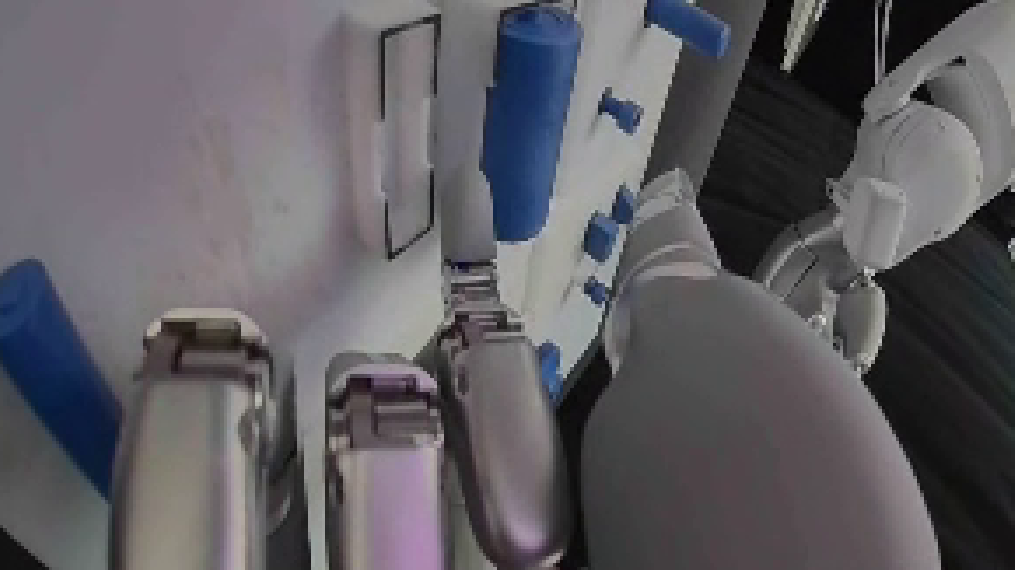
width of the small blue plastic block in scene (millimetres): 22
camera-to-small blue plastic block distance (millimetres): 126
